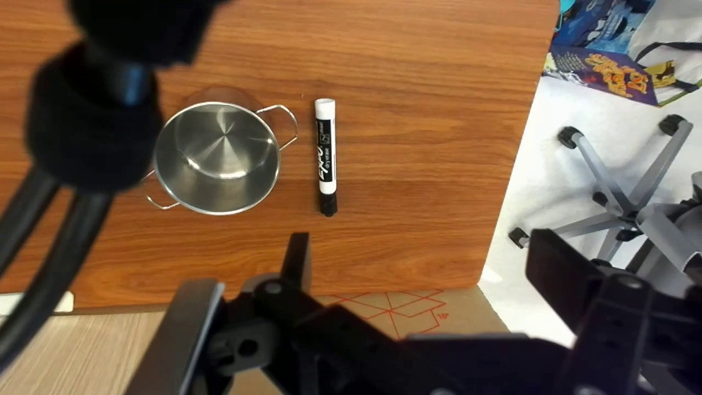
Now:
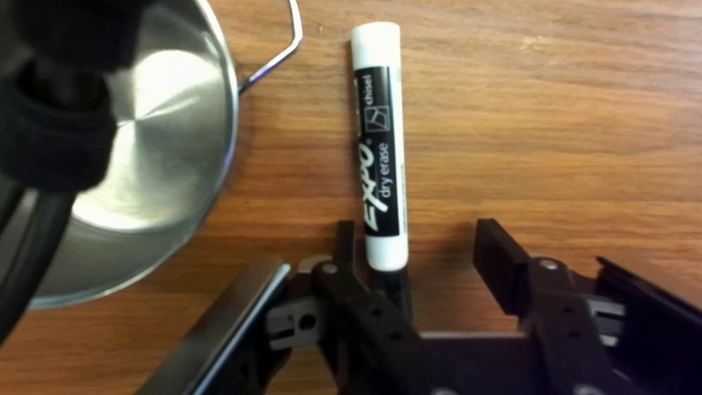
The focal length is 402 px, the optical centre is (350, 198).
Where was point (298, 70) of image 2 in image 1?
[291, 113]
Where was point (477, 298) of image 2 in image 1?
[365, 201]
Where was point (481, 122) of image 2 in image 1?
[369, 132]
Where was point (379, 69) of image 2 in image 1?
[326, 120]
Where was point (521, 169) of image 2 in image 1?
[385, 151]
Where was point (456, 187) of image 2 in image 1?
[358, 159]
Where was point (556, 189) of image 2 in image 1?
[400, 159]
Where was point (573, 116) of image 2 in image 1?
[409, 130]
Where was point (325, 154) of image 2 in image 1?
[303, 146]
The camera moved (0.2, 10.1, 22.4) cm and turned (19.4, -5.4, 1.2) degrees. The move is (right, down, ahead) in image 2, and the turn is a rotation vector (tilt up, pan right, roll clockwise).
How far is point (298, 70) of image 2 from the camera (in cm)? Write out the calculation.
Match in image 1: (291, 113)
Lens distortion: small
Corrected for the turn = (291, 113) rotated by (-19.4, 5.4, -1.2) degrees = (330, 252)
Shift in y = 252 - 70 = 182 px
Pixels from centre = 252 - 198 = 54 px
Depth = (focal length * move down - pixels from centre * move ahead) / shift = (402 * 10.1 - 54 * 22.4) / 182 = (4060.2 - 1209.6) / 182 = 2850.6 / 182 = 15.7 cm
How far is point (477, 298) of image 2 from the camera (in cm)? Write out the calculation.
Match in image 1: (365, 201)
Lens distortion: small
Corrected for the turn = (365, 201) rotated by (-19.4, 5.4, -1.2) degrees = (407, 343)
Shift in x = 407 - 477 = -70 px
Pixels from centre = 407 - 350 = 57 px
Depth = (focal length * move right - pixels from centre * move ahead) / shift = (402 * 0.2 - 57 * 22.4) / (-70) = (80.4 - 1276.8) / (-70) = -1196.4 / (-70) = 17.1 cm
